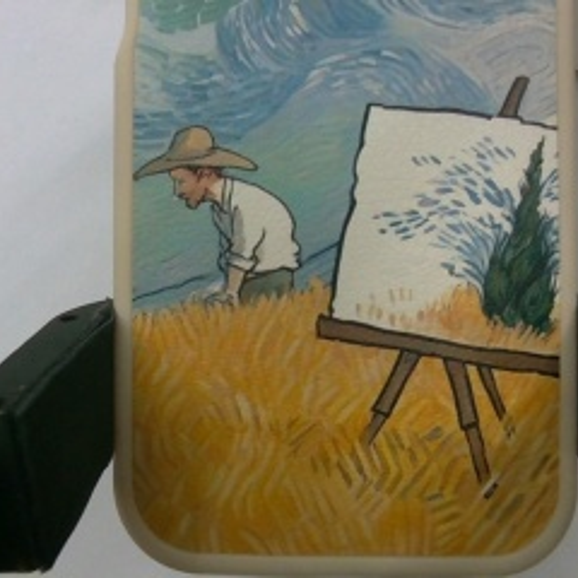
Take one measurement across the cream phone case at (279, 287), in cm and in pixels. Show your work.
Actual size ≈ 7.7 cm
Opposite edges: (116, 287), (574, 287)
Size in the image = 574 - 116 = 458 px
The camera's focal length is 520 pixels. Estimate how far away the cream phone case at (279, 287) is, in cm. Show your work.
Distance from the camera = focal length · actual size / size in the image = 520 · 7.7 / 458 = 8.7 cm
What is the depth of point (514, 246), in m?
0.087
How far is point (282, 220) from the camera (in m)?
0.088
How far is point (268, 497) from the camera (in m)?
0.085
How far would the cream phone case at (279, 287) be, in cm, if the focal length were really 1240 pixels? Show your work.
Distance from the camera = focal length · actual size / size in the image = 1240 · 7.7 / 458 = 20.8 cm
